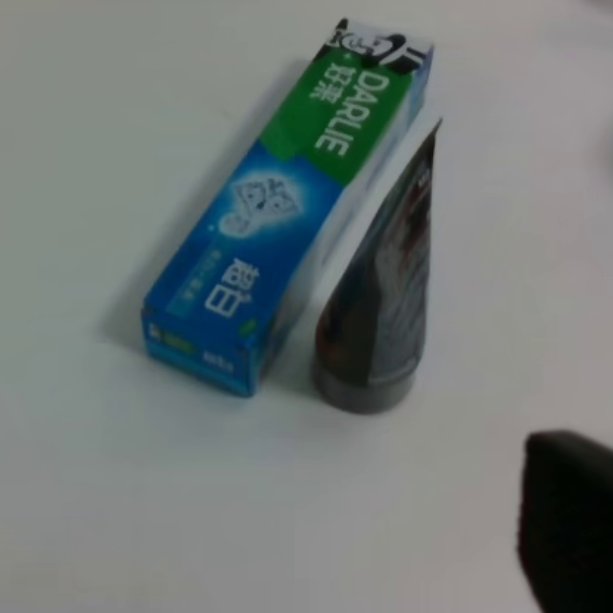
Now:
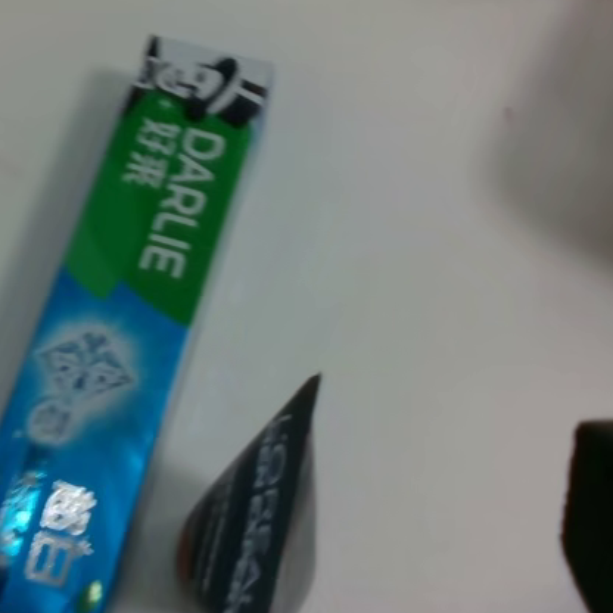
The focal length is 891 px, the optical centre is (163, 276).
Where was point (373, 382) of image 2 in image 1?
[489, 274]
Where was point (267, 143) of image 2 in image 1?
[422, 116]
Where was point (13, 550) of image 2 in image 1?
[198, 292]
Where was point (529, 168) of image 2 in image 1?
out of view
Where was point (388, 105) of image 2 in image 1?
[525, 104]
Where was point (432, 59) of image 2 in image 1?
[566, 80]
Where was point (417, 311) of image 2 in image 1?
[533, 235]
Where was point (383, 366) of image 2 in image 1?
[499, 265]
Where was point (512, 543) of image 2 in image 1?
[595, 395]
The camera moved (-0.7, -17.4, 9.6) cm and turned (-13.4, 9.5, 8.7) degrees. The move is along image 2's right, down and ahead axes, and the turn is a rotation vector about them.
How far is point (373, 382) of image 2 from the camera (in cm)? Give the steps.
Match in image 1: (489, 274)
Lens distortion: small
Corrected for the turn = (489, 274) rotated by (13.4, -9.5, -8.7) degrees = (318, 28)
Disparity in y = 28 - 382 = -354 px
Pixels from centre = 28 - 276 = -248 px
Depth = (focal length * move down - pixels from centre * move ahead) / disparity = (891 * (-17.4) - (-248) * 9.6) / (-354) = (-15503.4 - (-2380.8)) / (-354) = -13122.6 / (-354) = 37.1 cm
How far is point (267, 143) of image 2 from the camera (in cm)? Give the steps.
Match in image 1: (422, 116)
Lens distortion: small
Corrected for the turn = (422, 116) rotated by (13.4, -9.5, -8.7) degrees = (237, -132)
Disparity in y = -132 - 143 = -275 px
Pixels from centre = -132 - 276 = -408 px
Depth = (focal length * move down - pixels from centre * move ahead) / disparity = (891 * (-17.4) - (-408) * 9.6) / (-275) = (-15503.4 - (-3916.8)) / (-275) = -11586.6 / (-275) = 42.1 cm
